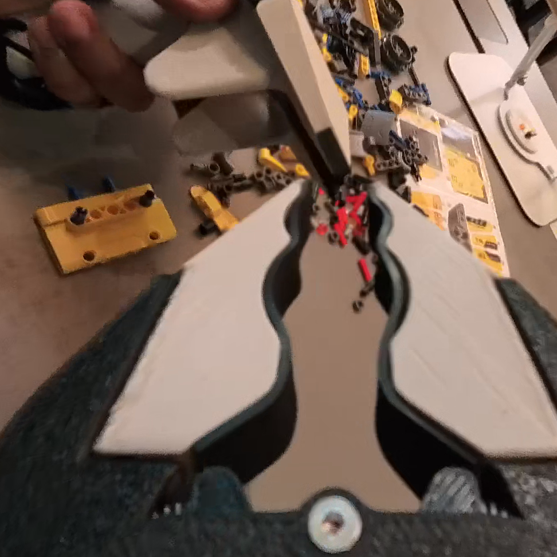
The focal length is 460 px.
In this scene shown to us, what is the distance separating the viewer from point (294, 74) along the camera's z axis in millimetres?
146

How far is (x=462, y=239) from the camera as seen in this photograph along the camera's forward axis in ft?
1.29

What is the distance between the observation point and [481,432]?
65 mm

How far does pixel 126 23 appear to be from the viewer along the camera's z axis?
0.618ft

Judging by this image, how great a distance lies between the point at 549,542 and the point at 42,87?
0.834ft

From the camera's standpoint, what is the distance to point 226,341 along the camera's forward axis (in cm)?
8.4

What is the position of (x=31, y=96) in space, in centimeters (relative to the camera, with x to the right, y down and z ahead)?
(-11.2, -8.7, 22.7)

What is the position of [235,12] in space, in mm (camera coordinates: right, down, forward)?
(-15, -99, 166)

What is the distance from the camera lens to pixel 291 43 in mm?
147

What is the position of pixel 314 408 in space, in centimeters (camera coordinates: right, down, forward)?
(2.4, 7.3, 27.2)

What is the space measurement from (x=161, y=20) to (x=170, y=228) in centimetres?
10.3

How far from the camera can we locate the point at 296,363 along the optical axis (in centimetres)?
27.6

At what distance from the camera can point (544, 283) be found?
0.44 m

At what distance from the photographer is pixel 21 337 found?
21.5 centimetres
